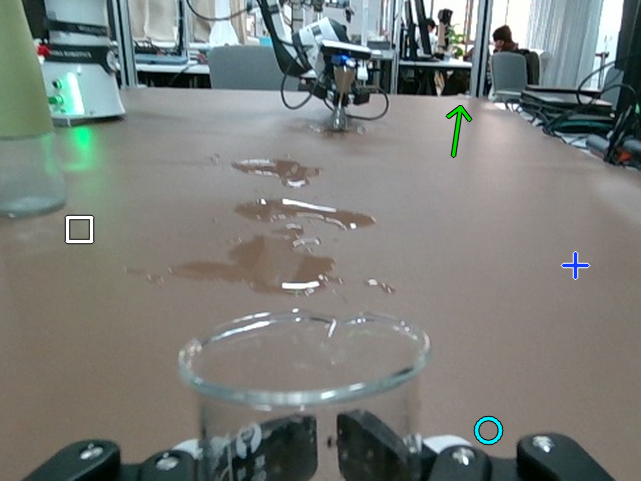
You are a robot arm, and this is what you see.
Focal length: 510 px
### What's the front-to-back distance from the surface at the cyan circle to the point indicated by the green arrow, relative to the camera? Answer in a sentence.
With the surface at the cyan circle set to zero depth, the point indicated by the green arrow sits at 46.2 inches.

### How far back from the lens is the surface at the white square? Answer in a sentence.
In this image, the depth of the surface at the white square is roughly 21.0 inches.

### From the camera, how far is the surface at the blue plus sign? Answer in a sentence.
In camera coordinates, the surface at the blue plus sign has a depth of 18.0 inches.

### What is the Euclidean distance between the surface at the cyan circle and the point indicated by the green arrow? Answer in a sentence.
The vector from the surface at the cyan circle to the point indicated by the green arrow has a length of 51.6 inches.

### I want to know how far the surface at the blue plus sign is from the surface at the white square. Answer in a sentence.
The distance separating the surface at the blue plus sign and the surface at the white square is roughly 19.2 inches.

